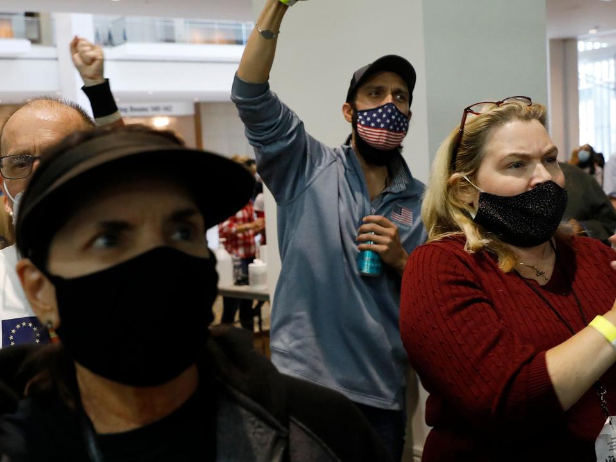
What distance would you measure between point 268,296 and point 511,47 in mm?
2319

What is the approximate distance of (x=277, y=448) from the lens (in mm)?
1101

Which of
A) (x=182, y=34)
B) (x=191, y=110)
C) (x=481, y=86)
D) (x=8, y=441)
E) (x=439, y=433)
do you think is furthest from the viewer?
(x=191, y=110)

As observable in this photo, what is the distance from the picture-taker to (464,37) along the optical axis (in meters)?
3.52

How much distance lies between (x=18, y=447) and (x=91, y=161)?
40 centimetres

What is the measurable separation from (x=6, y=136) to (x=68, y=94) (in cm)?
1753

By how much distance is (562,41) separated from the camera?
14595 millimetres

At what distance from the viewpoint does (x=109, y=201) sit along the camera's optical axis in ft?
3.45

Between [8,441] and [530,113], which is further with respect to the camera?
[530,113]

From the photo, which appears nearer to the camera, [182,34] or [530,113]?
[530,113]

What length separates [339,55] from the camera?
3655 millimetres

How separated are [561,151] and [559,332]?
545 inches

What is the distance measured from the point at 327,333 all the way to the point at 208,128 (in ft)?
73.2

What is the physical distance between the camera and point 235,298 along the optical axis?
7214 mm

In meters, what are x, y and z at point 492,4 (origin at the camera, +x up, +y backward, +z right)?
(1.07, -3.62, 0.88)

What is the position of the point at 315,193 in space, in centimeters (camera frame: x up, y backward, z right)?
(13, -257, 3)

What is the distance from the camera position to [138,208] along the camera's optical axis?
106cm

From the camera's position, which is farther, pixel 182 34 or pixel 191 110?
pixel 191 110

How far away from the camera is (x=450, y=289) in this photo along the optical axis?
5.76ft

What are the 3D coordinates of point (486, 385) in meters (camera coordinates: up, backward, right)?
(-0.34, -1.65, 0.39)

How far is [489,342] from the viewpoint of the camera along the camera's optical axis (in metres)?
1.68

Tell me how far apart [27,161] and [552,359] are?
1.30 m

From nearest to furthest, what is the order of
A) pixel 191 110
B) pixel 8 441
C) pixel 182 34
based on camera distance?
pixel 8 441
pixel 182 34
pixel 191 110
